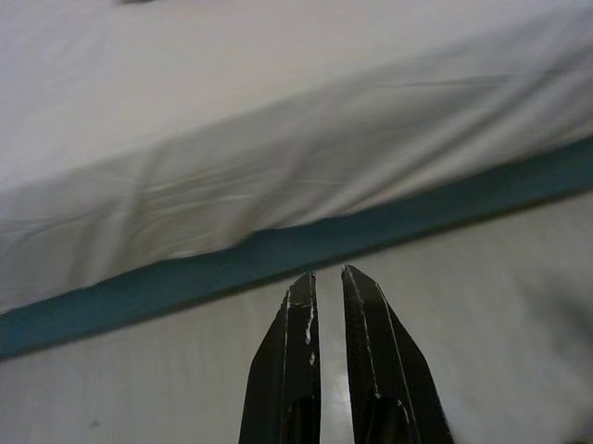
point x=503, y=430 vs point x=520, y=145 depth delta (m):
0.19
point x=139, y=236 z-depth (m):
0.42
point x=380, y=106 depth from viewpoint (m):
0.33
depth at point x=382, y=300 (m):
0.09
